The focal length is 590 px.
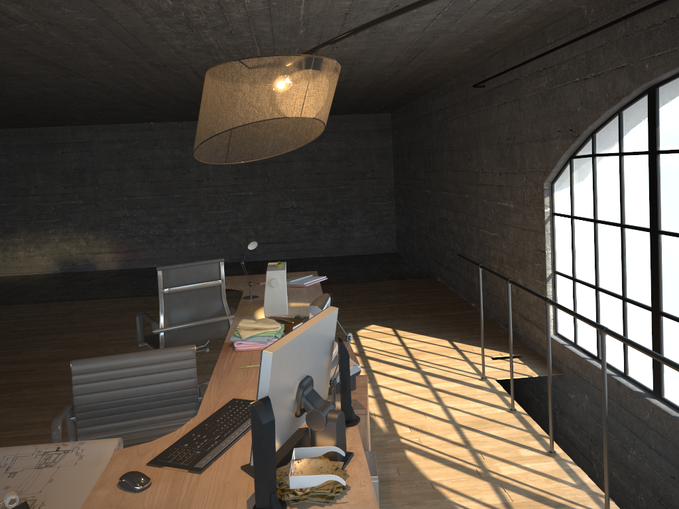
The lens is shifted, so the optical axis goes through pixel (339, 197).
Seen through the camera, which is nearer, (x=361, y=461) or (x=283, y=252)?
(x=361, y=461)

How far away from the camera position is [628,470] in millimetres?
3470

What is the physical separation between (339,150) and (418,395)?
23.5ft

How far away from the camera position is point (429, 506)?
2.69 meters

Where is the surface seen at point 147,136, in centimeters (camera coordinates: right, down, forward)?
(-343, -109, 1047)

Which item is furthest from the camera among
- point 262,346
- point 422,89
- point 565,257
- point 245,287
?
point 565,257

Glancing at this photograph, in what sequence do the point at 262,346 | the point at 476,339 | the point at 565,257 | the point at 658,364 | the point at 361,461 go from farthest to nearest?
1. the point at 565,257
2. the point at 476,339
3. the point at 658,364
4. the point at 262,346
5. the point at 361,461

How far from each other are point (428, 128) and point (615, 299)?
13908 millimetres

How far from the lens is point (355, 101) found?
859 cm

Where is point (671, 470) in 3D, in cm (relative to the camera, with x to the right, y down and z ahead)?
(174, 143, 306)

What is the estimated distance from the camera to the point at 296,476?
1.48 metres

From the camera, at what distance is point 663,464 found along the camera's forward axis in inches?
123

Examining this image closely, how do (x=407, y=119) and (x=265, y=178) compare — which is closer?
(x=407, y=119)

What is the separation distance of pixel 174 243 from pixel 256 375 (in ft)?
28.3

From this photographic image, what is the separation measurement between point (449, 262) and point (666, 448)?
420cm

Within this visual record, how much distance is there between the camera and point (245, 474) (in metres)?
1.63

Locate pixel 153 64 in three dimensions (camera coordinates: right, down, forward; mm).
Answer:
(-1577, -1129, 4963)

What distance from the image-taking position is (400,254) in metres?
10.5

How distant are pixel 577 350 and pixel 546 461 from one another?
4.13ft

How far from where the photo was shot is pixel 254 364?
2.54 metres

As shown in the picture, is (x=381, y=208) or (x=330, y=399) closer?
(x=330, y=399)

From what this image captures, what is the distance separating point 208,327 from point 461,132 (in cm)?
378

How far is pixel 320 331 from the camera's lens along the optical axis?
5.82 feet
